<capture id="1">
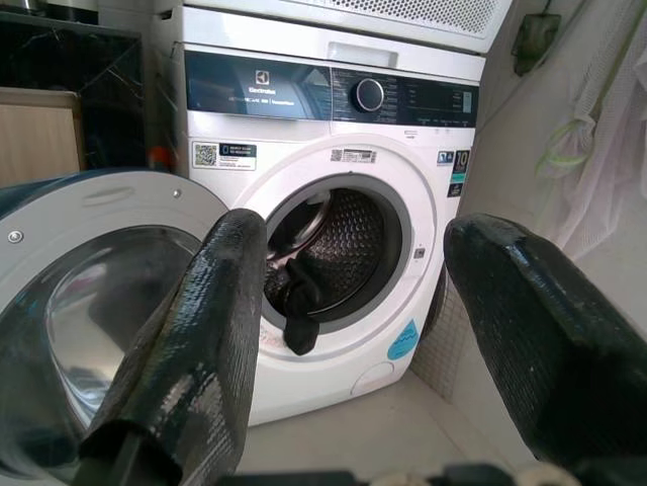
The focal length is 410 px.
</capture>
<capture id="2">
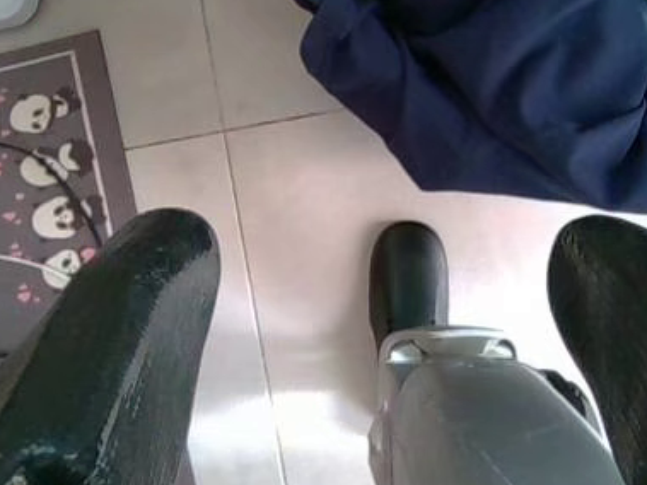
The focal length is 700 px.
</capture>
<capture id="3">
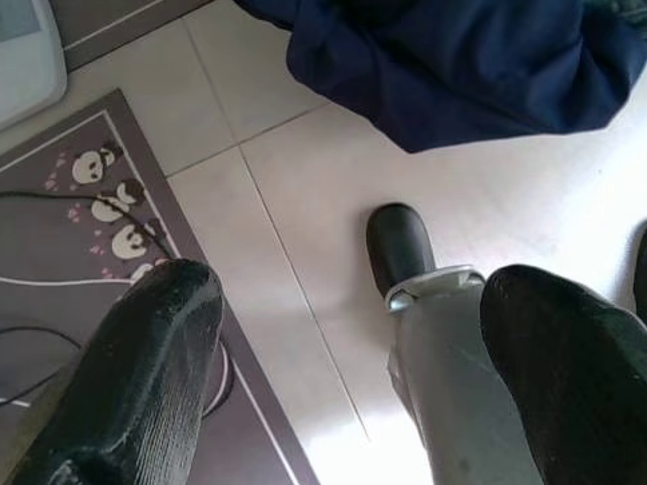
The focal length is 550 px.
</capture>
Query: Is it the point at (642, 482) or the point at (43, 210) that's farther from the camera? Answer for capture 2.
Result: The point at (43, 210).
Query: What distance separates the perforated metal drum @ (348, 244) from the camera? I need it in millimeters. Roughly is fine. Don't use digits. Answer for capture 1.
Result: Eight hundred seventy-nine millimetres.
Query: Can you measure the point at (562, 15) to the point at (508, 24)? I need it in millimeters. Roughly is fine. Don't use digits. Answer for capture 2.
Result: Twenty-four millimetres.
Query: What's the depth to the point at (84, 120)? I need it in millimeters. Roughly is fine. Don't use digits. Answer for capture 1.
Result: Six hundred thirty-three millimetres.
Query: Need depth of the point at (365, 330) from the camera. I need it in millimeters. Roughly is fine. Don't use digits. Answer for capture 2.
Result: Six hundred seventy-three millimetres.
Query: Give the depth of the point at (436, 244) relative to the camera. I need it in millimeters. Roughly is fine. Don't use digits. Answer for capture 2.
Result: Six hundred fifty-four millimetres.
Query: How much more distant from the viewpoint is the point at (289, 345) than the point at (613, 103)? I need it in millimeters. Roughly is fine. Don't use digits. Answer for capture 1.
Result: One hundred seventy-nine millimetres.
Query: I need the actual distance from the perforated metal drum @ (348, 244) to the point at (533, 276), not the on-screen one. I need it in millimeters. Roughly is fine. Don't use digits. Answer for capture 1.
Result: Eight hundred thirteen millimetres.
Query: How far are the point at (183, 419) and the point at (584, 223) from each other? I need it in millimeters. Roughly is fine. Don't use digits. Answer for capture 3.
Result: Six hundred thirty-five millimetres.
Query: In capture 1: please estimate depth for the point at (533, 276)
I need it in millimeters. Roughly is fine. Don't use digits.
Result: Sixty-seven millimetres.
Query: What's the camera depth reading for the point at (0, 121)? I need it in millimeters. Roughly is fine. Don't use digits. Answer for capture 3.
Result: Six hundred forty millimetres.
